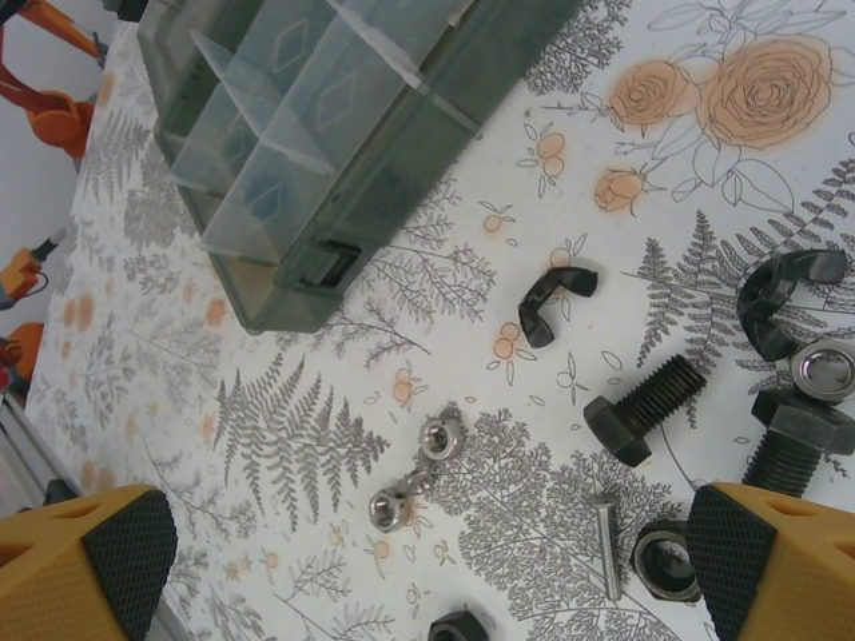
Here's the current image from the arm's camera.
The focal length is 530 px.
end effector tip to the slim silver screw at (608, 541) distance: 12.9 centimeters
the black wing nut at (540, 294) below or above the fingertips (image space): above
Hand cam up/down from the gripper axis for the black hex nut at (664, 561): down
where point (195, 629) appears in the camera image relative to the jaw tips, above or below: below
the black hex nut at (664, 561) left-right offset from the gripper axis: right by 8.3 centimeters
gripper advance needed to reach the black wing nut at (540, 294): 12.9 centimeters
